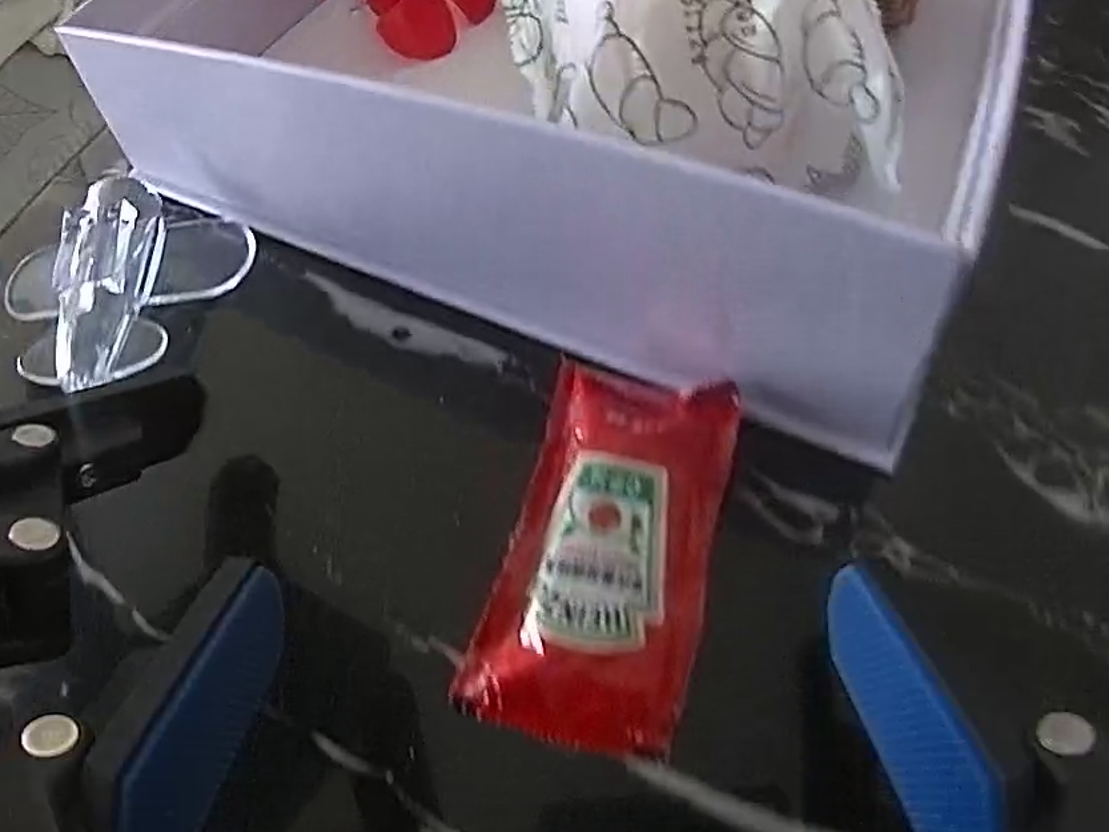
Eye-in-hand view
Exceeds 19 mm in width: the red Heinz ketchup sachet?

Yes

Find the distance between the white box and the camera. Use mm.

154

